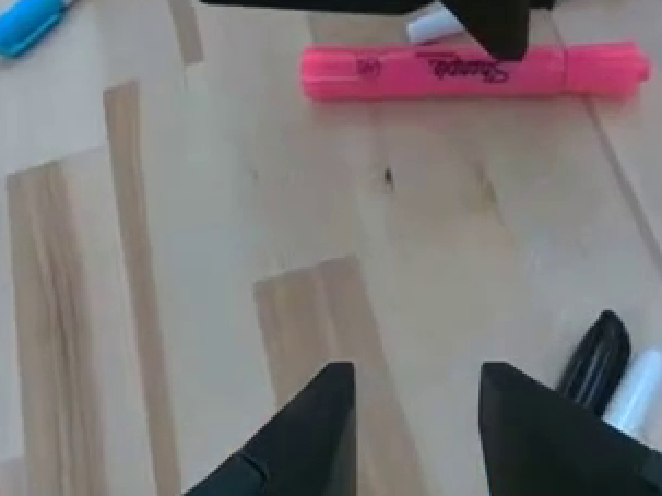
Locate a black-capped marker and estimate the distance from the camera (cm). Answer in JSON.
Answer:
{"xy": [593, 359], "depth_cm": 20.9}

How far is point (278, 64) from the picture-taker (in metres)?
0.282

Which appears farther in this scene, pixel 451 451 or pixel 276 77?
pixel 276 77

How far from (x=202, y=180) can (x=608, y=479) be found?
0.219m

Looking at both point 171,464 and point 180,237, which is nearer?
point 171,464

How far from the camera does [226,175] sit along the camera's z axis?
0.267m

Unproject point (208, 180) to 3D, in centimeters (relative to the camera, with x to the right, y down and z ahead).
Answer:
(-4.6, -2.5, 26.7)

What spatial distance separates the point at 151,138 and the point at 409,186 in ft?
0.339

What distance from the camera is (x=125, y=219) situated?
0.267 m

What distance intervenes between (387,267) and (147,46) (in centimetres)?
14.1

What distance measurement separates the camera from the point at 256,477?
0.069 meters

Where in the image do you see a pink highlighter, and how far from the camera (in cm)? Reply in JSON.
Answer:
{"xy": [477, 68], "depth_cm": 24.7}

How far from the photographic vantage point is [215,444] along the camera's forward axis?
0.229m

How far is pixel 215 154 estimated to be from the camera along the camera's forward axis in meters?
0.271

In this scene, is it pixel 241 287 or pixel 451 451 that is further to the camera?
pixel 241 287

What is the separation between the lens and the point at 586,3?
0.268 m

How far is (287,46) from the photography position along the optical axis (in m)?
0.284

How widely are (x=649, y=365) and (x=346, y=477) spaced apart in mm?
153

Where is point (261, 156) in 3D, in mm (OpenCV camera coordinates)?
(-26, -34, 267)
